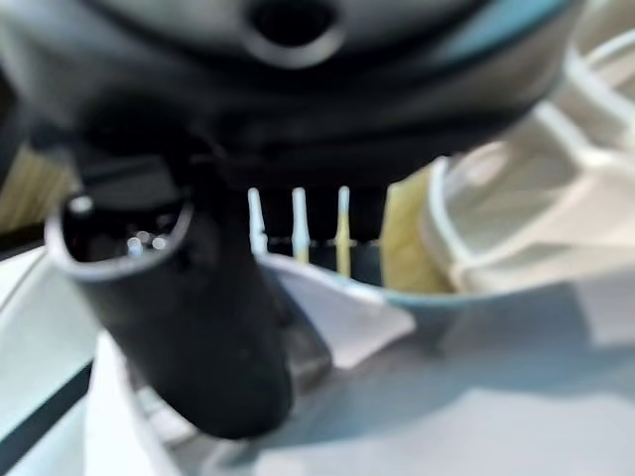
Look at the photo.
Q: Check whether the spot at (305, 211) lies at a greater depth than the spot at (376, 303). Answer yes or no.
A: Yes
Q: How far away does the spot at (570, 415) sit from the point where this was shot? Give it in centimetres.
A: About 9.0 cm
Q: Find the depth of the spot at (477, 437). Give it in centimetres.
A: About 9.2 cm
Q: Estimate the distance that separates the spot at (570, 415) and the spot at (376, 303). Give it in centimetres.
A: About 6.6 cm
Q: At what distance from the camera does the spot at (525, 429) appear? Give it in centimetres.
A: About 9.1 cm
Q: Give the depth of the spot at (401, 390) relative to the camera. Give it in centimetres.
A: About 10.4 cm
